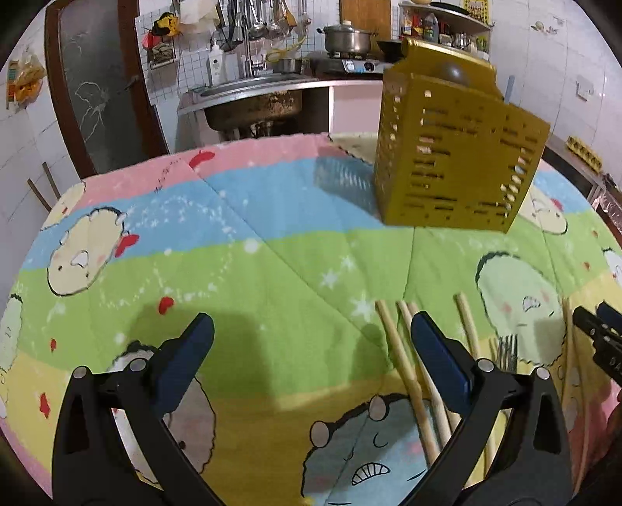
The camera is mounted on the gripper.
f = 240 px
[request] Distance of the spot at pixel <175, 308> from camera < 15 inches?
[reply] Yep.
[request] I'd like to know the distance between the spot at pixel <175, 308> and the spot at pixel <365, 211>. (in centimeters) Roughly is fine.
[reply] They're about 18 centimeters apart.
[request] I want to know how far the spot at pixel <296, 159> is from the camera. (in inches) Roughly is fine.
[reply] It's about 11 inches away.
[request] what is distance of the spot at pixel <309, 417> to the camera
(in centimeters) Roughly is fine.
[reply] 11 centimeters from the camera.
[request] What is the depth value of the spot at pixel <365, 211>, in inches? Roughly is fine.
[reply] It's 9 inches away.
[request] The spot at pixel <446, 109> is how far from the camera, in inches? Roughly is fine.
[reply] 5 inches from the camera.
